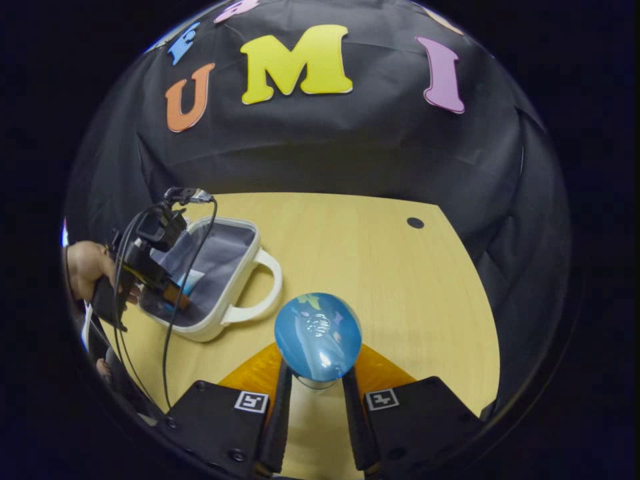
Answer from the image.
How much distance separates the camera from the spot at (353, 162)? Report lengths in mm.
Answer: approx. 691 mm
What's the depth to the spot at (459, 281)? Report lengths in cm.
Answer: approx. 42.1 cm
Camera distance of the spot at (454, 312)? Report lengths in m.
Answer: approx. 0.355 m
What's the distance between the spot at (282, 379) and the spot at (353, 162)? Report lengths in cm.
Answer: approx. 72.4 cm
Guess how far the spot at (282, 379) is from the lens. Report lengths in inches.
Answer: approx. 3.4 in
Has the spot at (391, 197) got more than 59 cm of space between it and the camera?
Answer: yes
